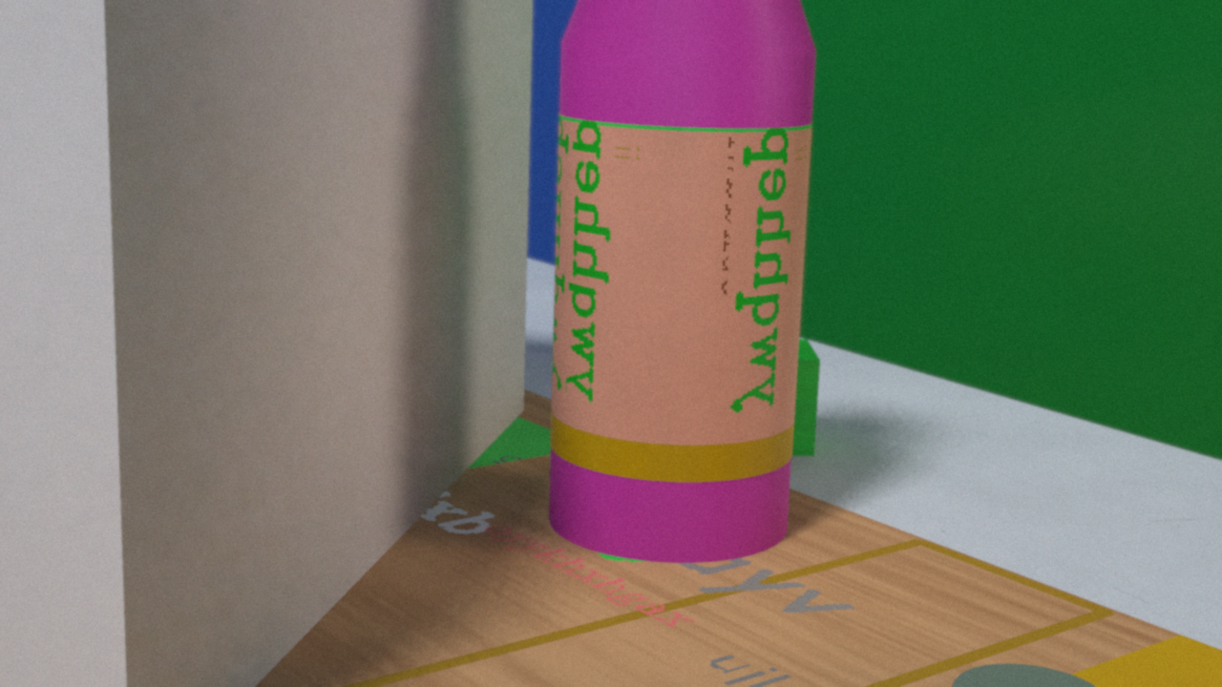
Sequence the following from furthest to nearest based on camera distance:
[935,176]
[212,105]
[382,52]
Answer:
1. [935,176]
2. [382,52]
3. [212,105]

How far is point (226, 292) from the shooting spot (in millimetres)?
207

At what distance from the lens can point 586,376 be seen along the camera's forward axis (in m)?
0.282

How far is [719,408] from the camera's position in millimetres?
278

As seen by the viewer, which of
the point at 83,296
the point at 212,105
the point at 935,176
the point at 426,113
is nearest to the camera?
the point at 83,296

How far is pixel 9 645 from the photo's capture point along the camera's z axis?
0.621ft

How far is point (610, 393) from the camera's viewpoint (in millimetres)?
279

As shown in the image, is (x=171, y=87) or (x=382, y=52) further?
(x=382, y=52)

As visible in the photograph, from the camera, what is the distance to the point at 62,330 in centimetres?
17.9

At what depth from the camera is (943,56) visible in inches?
28.49

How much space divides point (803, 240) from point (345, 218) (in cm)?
8.5

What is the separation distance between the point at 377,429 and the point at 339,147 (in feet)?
0.175

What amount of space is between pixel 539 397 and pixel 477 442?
56 mm

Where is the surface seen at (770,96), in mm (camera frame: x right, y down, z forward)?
(27, -42, 270)

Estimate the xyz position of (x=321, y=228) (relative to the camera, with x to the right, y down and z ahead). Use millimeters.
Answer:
(-44, -17, 240)

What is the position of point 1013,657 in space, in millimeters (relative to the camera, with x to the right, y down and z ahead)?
(62, 49, 246)

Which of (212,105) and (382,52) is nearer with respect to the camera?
(212,105)

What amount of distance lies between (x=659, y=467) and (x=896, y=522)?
5.9 cm

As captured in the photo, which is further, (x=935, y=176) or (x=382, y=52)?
(x=935, y=176)

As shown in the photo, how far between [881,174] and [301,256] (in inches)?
22.20

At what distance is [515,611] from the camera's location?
258 millimetres

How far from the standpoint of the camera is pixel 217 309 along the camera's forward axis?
20.5cm
